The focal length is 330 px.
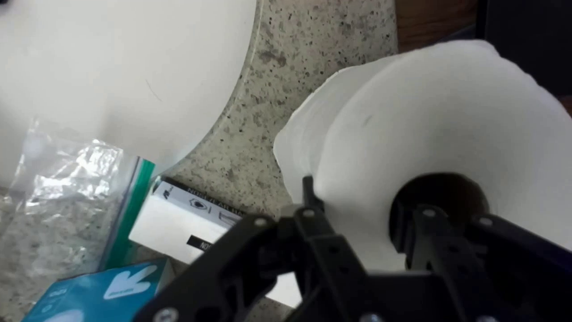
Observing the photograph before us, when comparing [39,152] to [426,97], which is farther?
[39,152]

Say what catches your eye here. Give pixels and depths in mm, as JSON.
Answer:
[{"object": "roll", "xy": [447, 116], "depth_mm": 132}]

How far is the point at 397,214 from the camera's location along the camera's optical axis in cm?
13.8

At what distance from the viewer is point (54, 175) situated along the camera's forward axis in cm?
26.7

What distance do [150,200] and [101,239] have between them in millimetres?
84

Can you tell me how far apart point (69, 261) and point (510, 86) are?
0.341 metres

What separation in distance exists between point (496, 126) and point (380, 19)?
0.532ft

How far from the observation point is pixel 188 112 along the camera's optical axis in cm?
34.4

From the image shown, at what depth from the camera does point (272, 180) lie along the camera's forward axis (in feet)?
0.952

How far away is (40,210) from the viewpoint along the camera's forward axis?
27.1 centimetres

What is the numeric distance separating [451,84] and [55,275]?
13.32 inches

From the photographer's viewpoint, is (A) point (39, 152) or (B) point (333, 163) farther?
(A) point (39, 152)

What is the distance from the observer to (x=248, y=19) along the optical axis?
0.922ft

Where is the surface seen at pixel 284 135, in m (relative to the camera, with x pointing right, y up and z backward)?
(-0.003, 0.018, -0.230)

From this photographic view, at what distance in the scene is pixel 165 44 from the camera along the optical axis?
0.347 meters

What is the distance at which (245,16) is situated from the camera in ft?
0.926

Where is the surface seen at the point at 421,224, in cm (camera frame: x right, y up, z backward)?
(4.7, -2.3, -11.7)

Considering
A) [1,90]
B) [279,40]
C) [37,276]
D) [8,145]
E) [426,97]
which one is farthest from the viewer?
[1,90]
